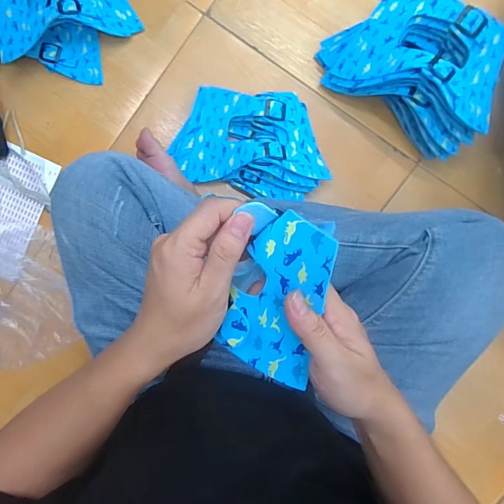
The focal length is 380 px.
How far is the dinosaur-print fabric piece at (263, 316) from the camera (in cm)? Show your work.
Endpoints: (292, 210), (255, 370)
True size ≈ 11.4 cm
Apparent size = √((292 − 255)² + (370 − 210)²) = 164 px
Depth = focal length × true size ÷ apparent size = 380 × 11.4 ÷ 164 = 26.4 cm
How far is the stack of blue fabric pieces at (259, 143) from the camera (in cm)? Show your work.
Endpoints: (167, 150), (325, 162)
True size ≈ 23.6 cm
Apparent size = √((325 − 167)² + (162 − 150)²) = 158 px
Depth = focal length × true size ÷ apparent size = 380 × 23.6 ÷ 158 = 56.8 cm
